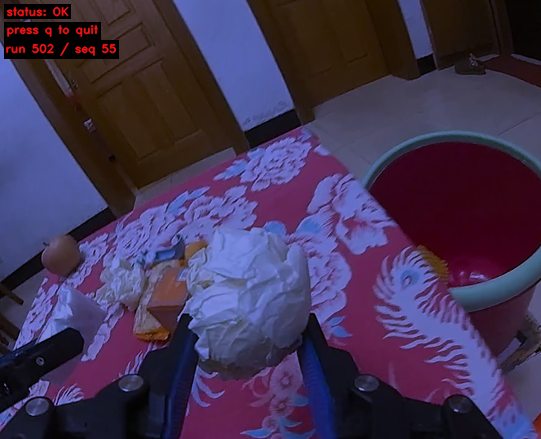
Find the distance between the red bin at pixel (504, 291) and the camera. ~0.20 m.
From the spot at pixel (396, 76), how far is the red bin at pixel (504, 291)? ~2.38 m.
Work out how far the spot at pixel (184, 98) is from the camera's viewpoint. ~1.93 m.
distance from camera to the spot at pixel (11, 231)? ~1.78 m.
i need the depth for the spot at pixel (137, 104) ~1.92 m.
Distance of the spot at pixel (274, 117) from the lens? ~1.94 m.
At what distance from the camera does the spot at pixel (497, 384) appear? ~0.14 m.
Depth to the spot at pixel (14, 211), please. ~1.73 m.
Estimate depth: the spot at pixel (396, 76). ~2.15 m.
